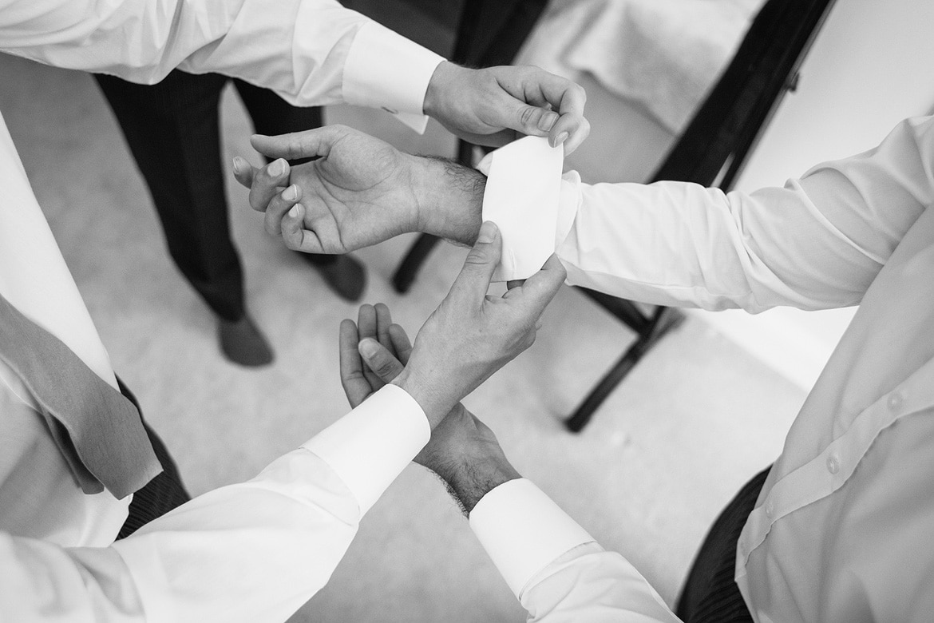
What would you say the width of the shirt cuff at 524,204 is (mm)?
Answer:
64 millimeters.
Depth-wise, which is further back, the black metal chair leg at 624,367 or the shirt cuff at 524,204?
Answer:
The black metal chair leg.
